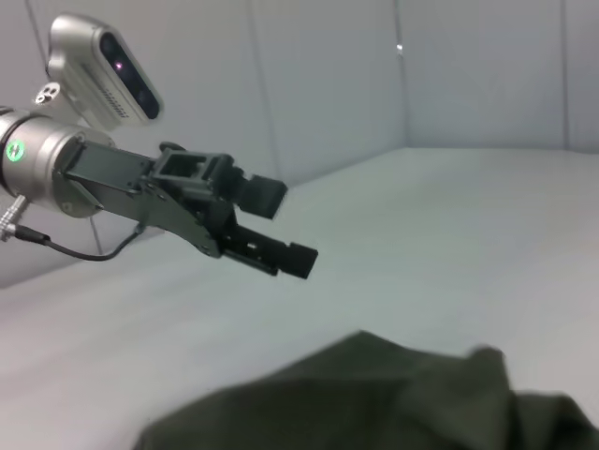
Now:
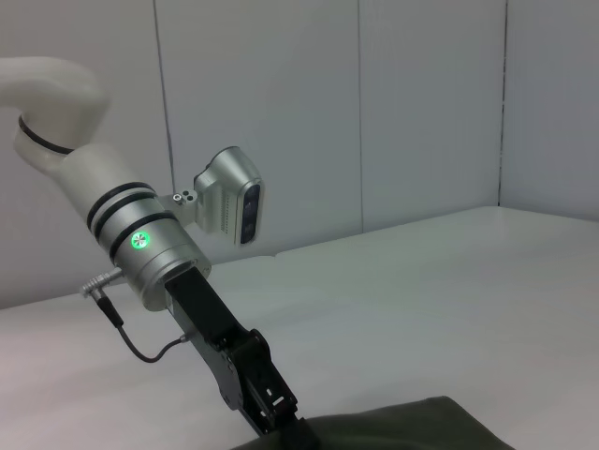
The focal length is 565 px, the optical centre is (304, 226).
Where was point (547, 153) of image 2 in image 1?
[449, 89]
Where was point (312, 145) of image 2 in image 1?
[218, 109]
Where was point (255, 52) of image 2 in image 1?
[141, 18]
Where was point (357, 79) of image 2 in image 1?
[254, 35]
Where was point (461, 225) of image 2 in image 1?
[377, 170]
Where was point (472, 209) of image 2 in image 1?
[386, 154]
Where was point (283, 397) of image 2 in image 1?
moved
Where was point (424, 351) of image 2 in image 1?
[345, 292]
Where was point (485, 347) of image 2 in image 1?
[401, 279]
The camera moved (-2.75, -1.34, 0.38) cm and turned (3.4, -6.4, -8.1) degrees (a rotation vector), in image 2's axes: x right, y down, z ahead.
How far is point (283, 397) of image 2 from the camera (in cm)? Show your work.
Match in image 1: it moved, so can't triangulate
Depth by eye ~ 36.9 cm
